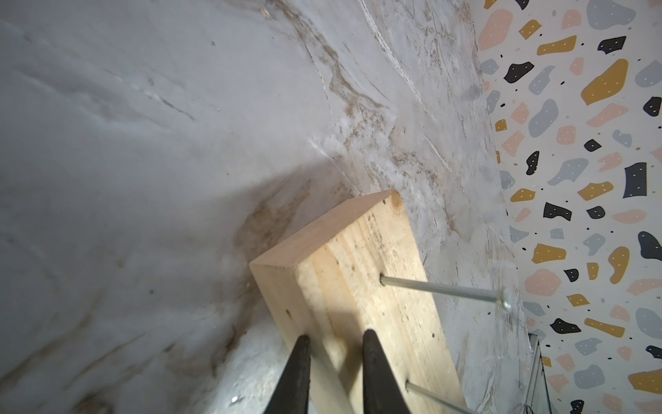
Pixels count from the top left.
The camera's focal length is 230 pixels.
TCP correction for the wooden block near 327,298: Right by 0 millimetres, up by 24 millimetres
